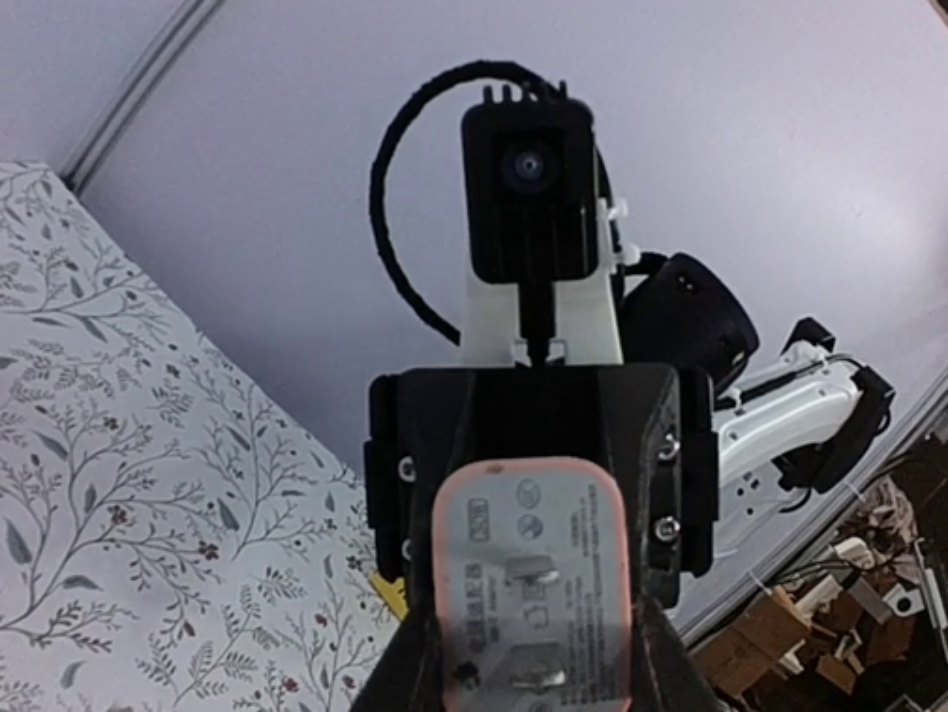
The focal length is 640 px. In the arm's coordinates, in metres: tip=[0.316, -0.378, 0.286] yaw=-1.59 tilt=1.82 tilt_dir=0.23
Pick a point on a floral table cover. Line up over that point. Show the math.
Floral table cover: pixel (158, 551)
Where the gripper would land: below the picture
Error right in the picture ≈ -0.088 m
Error up in the picture ≈ 0.261 m
Picture right, in the arm's axes = (cos(yaw), sin(yaw)) = (cos(-1.59), sin(-1.59)) = (-0.019, -1.000)
Picture up, in the arm's axes = (-sin(yaw), cos(yaw)) = (1.000, -0.019)
Move = error right · picture right + error up · picture up = -0.088 · (-0.019, -1.000) + 0.261 · (1.000, -0.019) = (0.263, 0.083) m
Target = tip + move = (0.316, -0.378) + (0.263, 0.083) = (0.579, -0.295) m
Length of the move = √(0.263² + 0.083²) = 0.276 m
Lined up already (within 0.02 m)? 0.276 ≥ 0.02, so no
